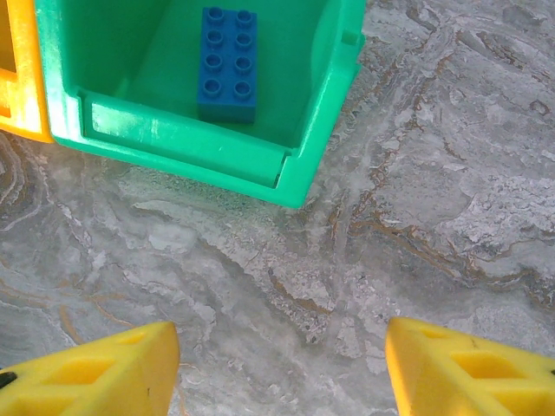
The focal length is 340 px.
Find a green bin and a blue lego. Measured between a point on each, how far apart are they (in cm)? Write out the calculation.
Green bin: pixel (120, 58), depth: about 17.5 cm
Blue lego: pixel (226, 99), depth: about 18.1 cm
Offset across the image: about 5.8 cm
Depth offset = 18.1 - 17.5 = 0.6 cm
Total distance = sqrt(offset across the image^2 + depth offset^2) = sqrt(5.8^2 + 0.6^2) = 5.8 cm
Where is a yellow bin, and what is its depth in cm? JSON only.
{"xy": [23, 117], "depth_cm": 14.9}
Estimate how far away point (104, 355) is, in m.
0.071
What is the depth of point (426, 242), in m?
0.197
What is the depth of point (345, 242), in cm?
19.1
